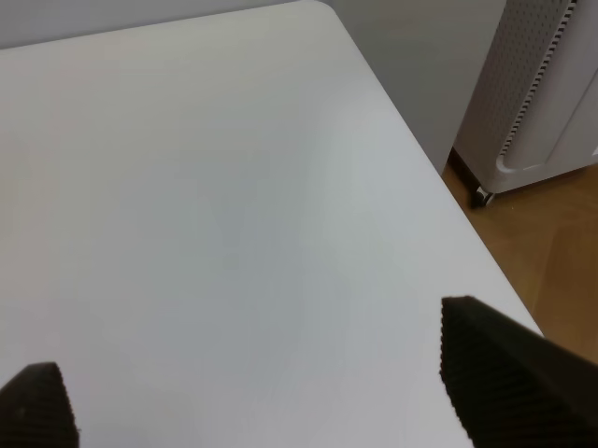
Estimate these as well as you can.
(1) In terms of distance from the camera, does point x=214, y=92 exceed point x=498, y=78?
Solution: no
(2) How far back from the lens is point x=411, y=427, in mm? Reply in plain English.
Solution: The distance between the lens and point x=411, y=427 is 303 millimetres.
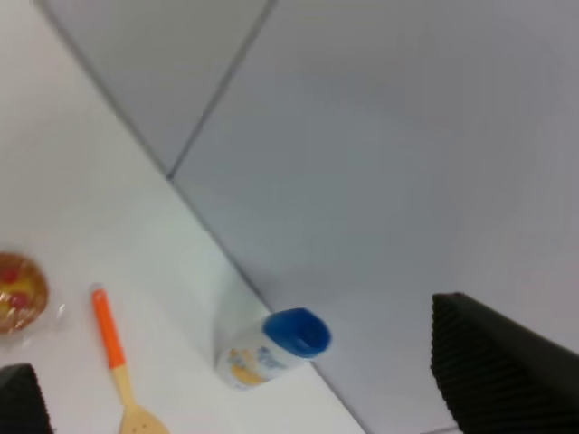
(3) In terms of distance from the camera, does point x=356, y=115 exceed point x=390, y=347?
Solution: no
(4) How far back from the lens is point x=253, y=198, in mm? Reply in plain English.
Solution: The distance between the lens and point x=253, y=198 is 538 millimetres.
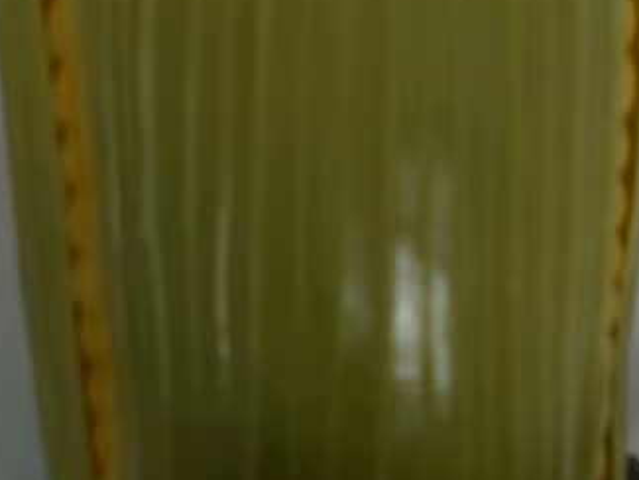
(5) How far back from the lens is point x=317, y=183, in mm? Reply in plain English.
Solution: The distance between the lens and point x=317, y=183 is 76 millimetres.
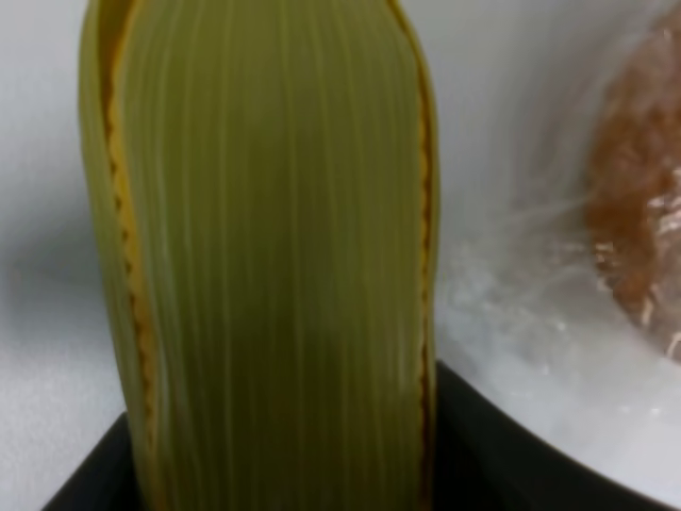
(6) How far back from the lens is point x=526, y=408, in mm? Reply in plain English.
Solution: The distance between the lens and point x=526, y=408 is 137 millimetres.
